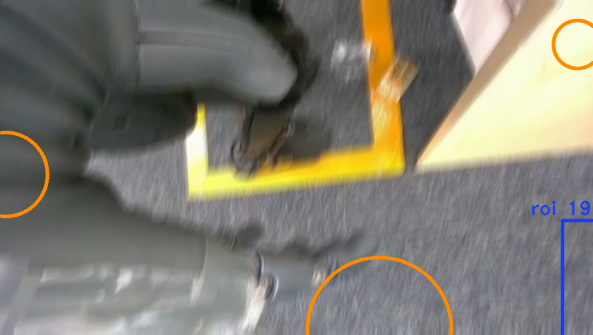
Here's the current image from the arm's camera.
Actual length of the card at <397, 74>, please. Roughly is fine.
I'd say 9 cm.
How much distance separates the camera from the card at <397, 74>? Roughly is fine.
It's 66 cm away.
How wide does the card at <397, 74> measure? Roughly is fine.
Somewhere near 5 cm.
